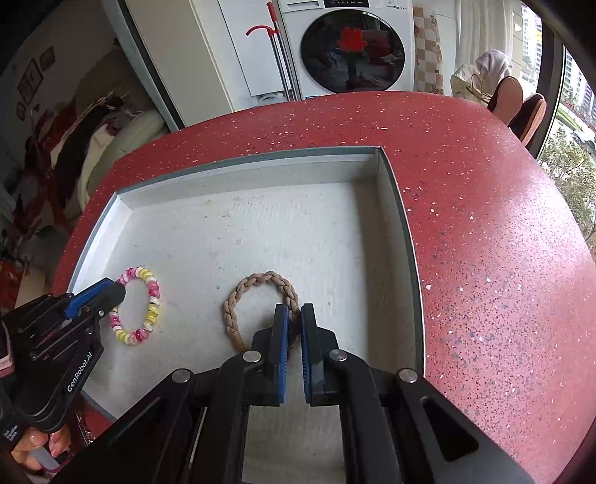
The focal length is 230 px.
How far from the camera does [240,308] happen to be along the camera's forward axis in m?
0.140

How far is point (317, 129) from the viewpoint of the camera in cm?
23.7

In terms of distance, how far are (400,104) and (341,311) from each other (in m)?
0.301

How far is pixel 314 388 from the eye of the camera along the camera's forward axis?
6.2 cm

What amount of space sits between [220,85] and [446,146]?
884 millimetres

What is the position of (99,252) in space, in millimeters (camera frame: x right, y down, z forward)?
(-215, -2, 189)

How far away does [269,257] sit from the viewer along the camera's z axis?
0.156 m

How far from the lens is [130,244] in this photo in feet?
0.657

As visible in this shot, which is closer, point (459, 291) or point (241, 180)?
point (459, 291)

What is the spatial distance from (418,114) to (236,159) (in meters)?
0.246

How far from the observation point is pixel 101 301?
0.131 m

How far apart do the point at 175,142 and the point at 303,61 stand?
35.18 inches

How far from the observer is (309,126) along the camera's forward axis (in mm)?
244

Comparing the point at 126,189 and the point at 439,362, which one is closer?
the point at 439,362

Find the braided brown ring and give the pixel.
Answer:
[260,305]

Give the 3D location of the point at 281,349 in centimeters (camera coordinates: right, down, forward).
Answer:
(-0.4, 3.5, 7.9)

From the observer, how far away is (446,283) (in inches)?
4.86

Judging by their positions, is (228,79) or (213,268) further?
(228,79)
